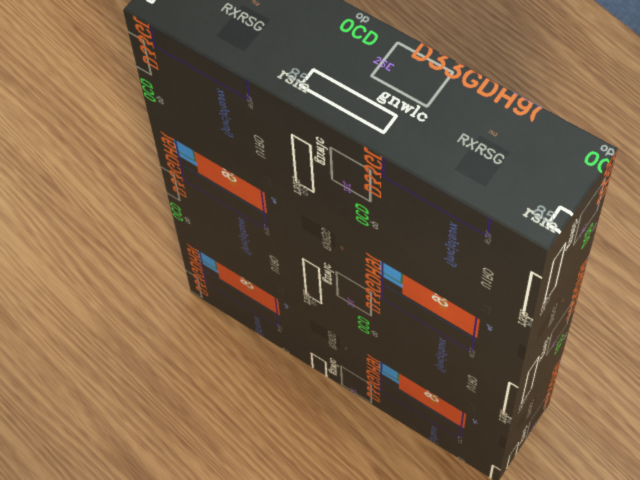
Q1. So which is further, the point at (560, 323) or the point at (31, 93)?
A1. point at (31, 93)

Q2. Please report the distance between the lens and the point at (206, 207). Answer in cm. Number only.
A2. 76.9

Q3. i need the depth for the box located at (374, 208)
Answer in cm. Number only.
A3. 65.4

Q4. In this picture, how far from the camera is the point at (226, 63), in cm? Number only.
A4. 63.4

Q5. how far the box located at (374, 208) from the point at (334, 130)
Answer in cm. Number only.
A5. 4.9

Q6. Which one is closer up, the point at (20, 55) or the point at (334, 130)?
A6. point at (334, 130)

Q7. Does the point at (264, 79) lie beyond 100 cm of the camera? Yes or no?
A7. No

